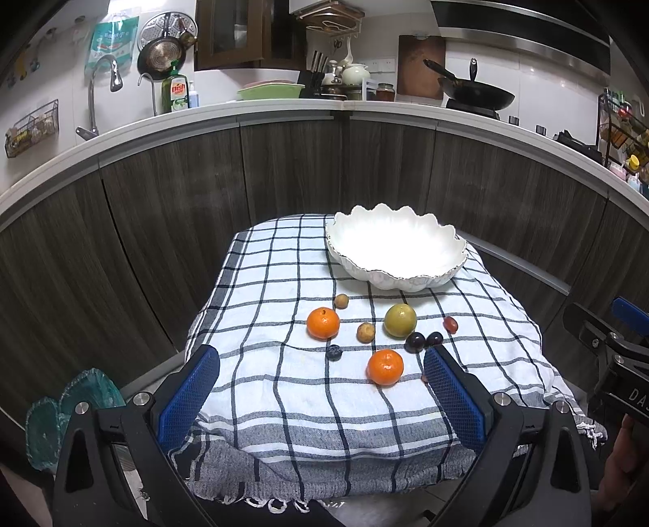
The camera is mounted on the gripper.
- What's the camera depth reading for point x=233, y=341? Tell me briefly.
- Approximately 33.5 cm.
- How far is point x=504, y=338 from me, looking through this camera? Answer in a sentence.
- That's 31.8 cm.
- Guess how far point x=367, y=122 is from the lens. Tell me briefly.
- 77.8 cm from the camera.
- Which is farther away in this picture, point x=368, y=356 or point x=394, y=68? Answer in a sentence.
- Point x=394, y=68, it's more distant.
- Depth of point x=420, y=93 minus depth of point x=228, y=360? Tell me briefly.
- Approximately 66.6 cm.
- how far is it point x=228, y=360 to point x=420, y=93
Tell me briefly.
- Estimated: 142.4 cm.
